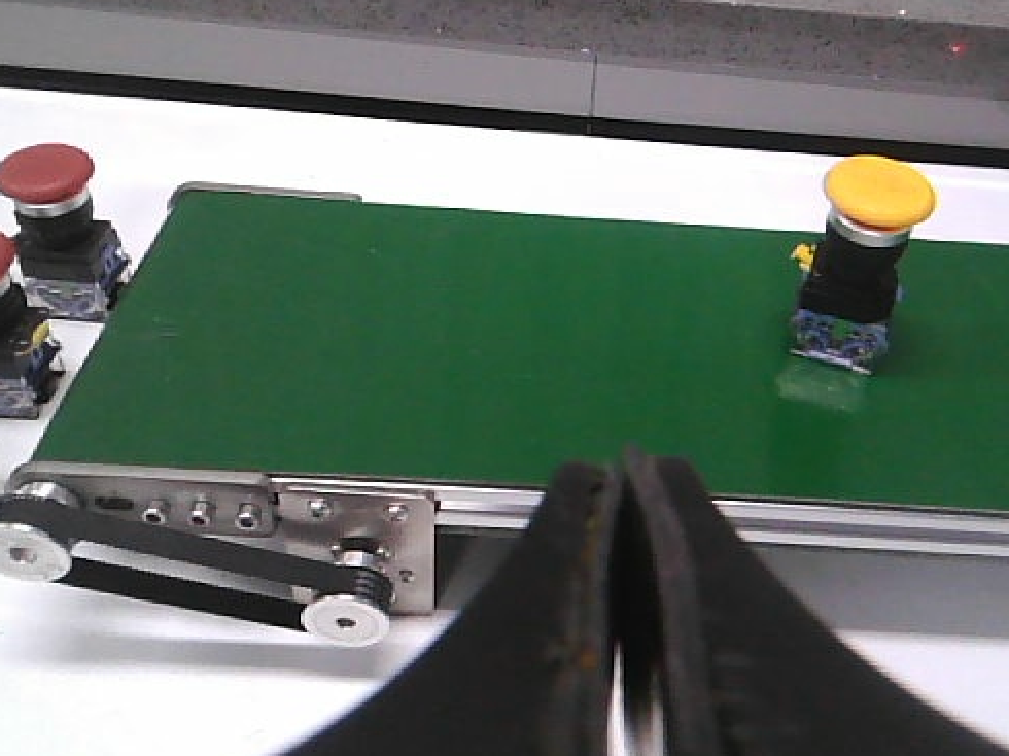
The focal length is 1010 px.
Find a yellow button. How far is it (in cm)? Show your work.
Location: (882, 194)
Endpoints: (827, 175), (932, 210)
Span in the image = sqrt((932 - 827)**2 + (210 - 175)**2) = 111 px
True span ~ 3.8 cm
Depth = focal length * true span / span in the image = 1010 * 3.8 / 111 = 34.6 cm
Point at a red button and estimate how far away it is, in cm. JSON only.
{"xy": [44, 174], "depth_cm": 42.0}
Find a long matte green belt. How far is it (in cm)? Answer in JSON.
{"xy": [291, 334], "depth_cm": 37.1}
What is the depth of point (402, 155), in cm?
58.7
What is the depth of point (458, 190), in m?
0.57
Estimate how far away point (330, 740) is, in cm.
6.4
